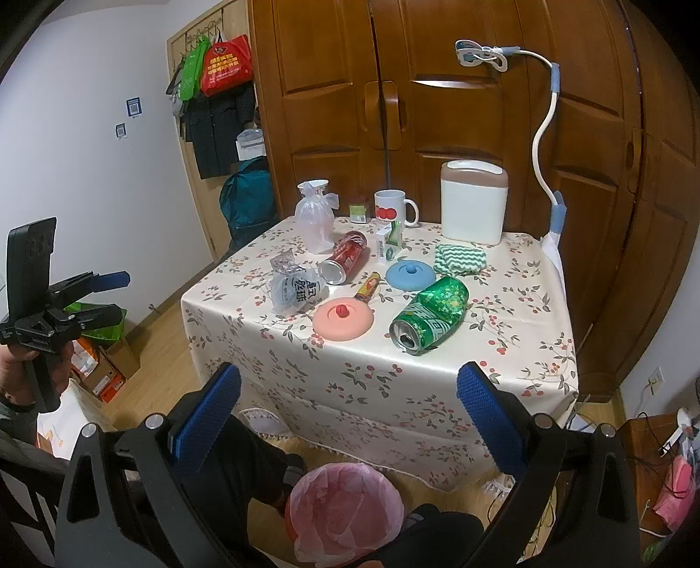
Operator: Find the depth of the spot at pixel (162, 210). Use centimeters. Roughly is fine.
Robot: ~165 cm
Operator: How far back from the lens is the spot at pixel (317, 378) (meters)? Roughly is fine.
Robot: ~0.45 m
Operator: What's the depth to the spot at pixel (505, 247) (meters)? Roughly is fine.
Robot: ~0.56 m
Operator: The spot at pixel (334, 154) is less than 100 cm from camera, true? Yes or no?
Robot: Yes
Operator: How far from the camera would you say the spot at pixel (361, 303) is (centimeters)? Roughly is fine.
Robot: ~44 cm
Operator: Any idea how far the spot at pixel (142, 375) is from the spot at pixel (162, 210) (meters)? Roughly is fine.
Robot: ~1.22 m
